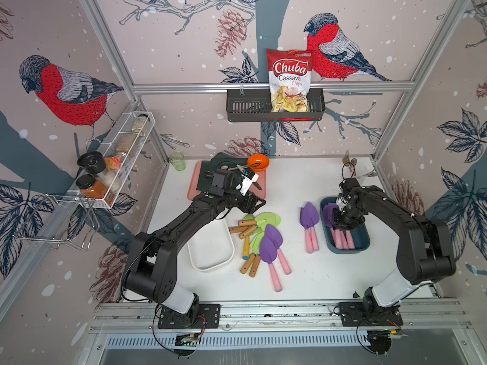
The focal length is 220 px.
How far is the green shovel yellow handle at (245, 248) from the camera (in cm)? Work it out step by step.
Actual span ≈ 9.4 cm
Endpoints: (245, 237), (245, 260)
Span in the image = 260 - 237 = 23 px
Depth = focal length * actual span / span in the image = 220 * 9.4 / 23 = 89.9 cm
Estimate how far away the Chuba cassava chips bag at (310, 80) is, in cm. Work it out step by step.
Actual span ≈ 22.2 cm
Endpoints: (308, 110), (312, 50)
Span in the image = sqrt((312 - 308)^2 + (110 - 50)^2) = 60 px
Depth = focal length * actual span / span in the image = 220 * 22.2 / 60 = 81.4 cm
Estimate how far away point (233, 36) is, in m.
0.833
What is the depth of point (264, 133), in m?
1.182
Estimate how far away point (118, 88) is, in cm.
89.3
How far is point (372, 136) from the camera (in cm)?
121.2
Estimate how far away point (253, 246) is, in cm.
88.8
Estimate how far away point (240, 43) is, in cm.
84.9
